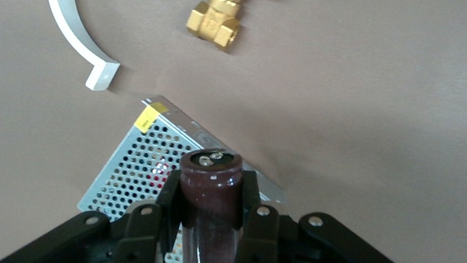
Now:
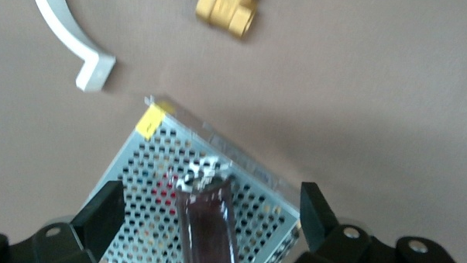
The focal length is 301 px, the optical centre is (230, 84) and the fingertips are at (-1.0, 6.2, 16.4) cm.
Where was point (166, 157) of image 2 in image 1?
[159, 149]
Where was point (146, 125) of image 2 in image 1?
[143, 121]
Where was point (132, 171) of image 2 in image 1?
[131, 159]
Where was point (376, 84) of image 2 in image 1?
[342, 89]
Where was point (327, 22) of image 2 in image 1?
[301, 37]
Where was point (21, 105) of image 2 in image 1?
[39, 100]
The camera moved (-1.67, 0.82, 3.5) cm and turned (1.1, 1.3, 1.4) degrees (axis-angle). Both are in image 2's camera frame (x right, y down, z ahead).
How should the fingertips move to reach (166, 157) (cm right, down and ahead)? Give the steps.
Match in image 1: (159, 149)
Lens distortion: small
With the camera's turn undone = (159, 149) rotated by (-1.1, -1.3, -1.4) degrees = (153, 157)
Disparity in x = 153 - 166 = -13 px
Pixels from centre = 153 - 230 = -77 px
Depth = (focal length * move right - pixels from centre * move ahead) / disparity = (301 * (-1.67) - (-77) * 3.5) / (-13) = (-502.67 - (-269.5)) / (-13) = -233.17 / (-13) = 17.9 cm
Right of the camera = (x - centre x) * depth / focal length = (166 - 230) * 17.9 / 301 = -3.8 cm
Down from the camera = (y - centre y) * depth / focal length = (157 - 84) * 17.9 / 301 = 4.3 cm
Offset = (right, down, depth) - fingertips = (-3.8, 4.3, 17.9) - (-1.0, 6.2, 16.4) = (-2.8, -1.9, 1.5) cm
Between the fingers? no
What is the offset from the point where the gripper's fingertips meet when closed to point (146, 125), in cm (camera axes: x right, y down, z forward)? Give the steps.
Match in image 1: (143, 121)
Lens distortion: small
With the camera's turn undone = (143, 121) rotated by (-1.1, -1.3, -1.4) degrees = (136, 129)
Disparity in x = 136 - 146 = -10 px
Pixels from centre = 136 - 230 = -94 px
Depth = (focal length * move right - pixels from centre * move ahead) / disparity = (301 * (-1.67) - (-94) * 3.5) / (-10) = (-502.67 - (-329)) / (-10) = -173.67 / (-10) = 17.4 cm
Right of the camera = (x - centre x) * depth / focal length = (146 - 230) * 17.4 / 301 = -4.9 cm
Down from the camera = (y - centre y) * depth / focal length = (125 - 84) * 17.4 / 301 = 2.4 cm
Offset = (right, down, depth) - fingertips = (-4.9, 2.4, 17.4) - (-1.0, 6.2, 16.4) = (-3.9, -3.8, 1.0) cm
Between the fingers? no
